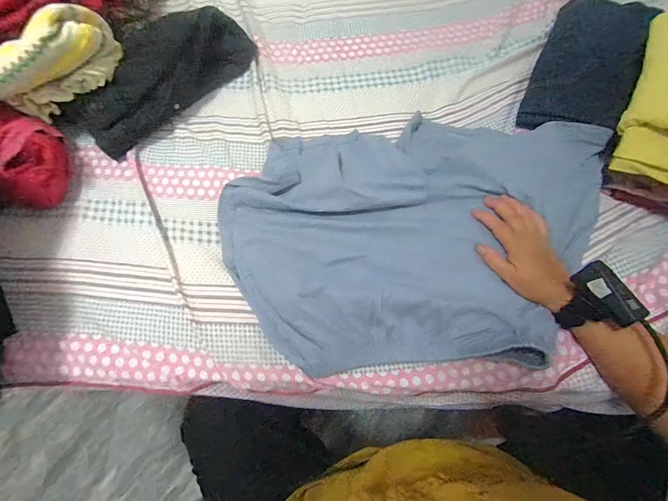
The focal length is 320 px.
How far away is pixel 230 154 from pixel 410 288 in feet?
1.109

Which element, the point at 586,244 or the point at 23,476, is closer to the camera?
the point at 586,244

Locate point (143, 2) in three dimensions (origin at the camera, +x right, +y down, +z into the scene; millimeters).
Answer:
(-332, -430, 563)

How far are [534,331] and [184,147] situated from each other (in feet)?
1.783

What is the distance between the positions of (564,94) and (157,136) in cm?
62.6

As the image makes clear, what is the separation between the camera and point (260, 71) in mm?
550

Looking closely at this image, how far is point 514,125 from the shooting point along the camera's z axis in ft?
1.650

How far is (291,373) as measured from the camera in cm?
40.0

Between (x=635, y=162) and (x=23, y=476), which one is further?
(x=23, y=476)

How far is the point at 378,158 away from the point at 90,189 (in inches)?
16.91

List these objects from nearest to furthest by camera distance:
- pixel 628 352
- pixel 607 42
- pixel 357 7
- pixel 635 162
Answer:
pixel 628 352 → pixel 635 162 → pixel 607 42 → pixel 357 7

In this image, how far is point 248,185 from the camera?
44.6 centimetres

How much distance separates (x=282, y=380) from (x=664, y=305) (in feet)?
1.522

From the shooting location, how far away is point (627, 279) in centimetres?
40.9

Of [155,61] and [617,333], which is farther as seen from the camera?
[155,61]

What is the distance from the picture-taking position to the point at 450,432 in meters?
0.745

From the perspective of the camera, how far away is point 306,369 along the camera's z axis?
380 millimetres

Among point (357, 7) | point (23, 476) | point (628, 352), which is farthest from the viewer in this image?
point (23, 476)

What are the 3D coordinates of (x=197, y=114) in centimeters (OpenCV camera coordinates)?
(-22.3, -22.1, 52.6)

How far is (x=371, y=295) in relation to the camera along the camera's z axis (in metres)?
0.383

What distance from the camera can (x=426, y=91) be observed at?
0.539 m

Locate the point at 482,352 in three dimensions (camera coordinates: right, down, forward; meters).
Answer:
(0.170, 0.117, 0.371)

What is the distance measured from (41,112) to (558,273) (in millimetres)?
741
